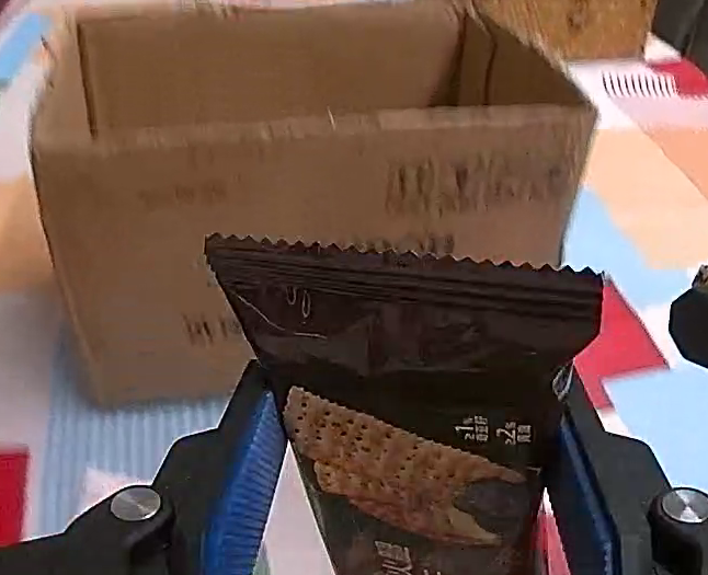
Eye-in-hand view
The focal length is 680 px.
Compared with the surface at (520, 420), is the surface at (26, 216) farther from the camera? yep
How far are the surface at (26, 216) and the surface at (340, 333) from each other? 40.2cm
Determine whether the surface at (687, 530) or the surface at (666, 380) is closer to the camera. the surface at (687, 530)
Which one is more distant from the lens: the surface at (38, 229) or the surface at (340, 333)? the surface at (38, 229)
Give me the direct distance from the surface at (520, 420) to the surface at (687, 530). 3.7cm
